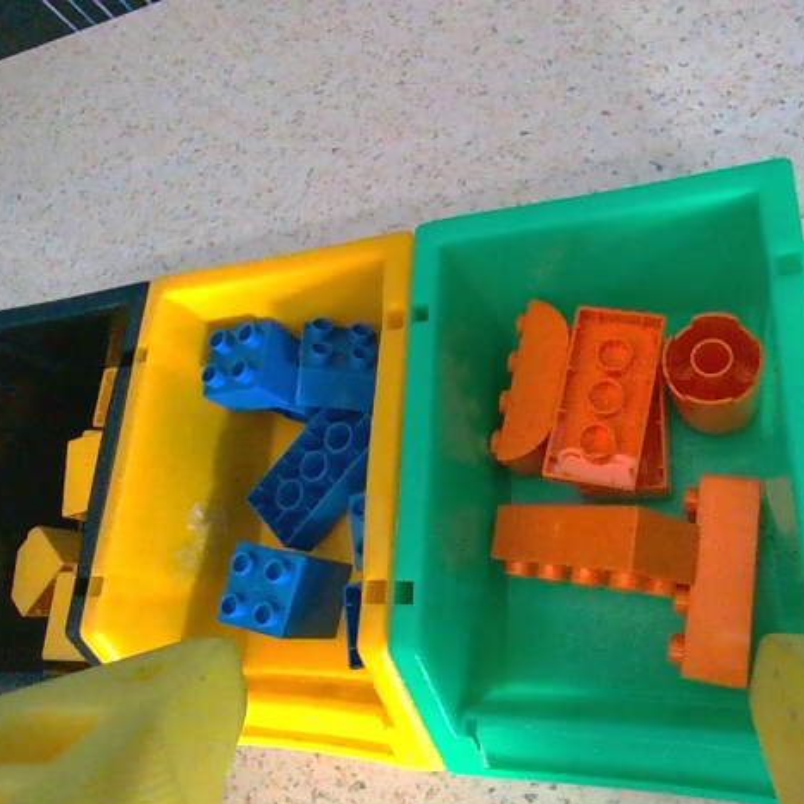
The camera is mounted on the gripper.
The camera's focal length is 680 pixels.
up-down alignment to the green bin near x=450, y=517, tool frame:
Down 5.0 cm.
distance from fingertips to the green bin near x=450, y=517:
12.1 cm.
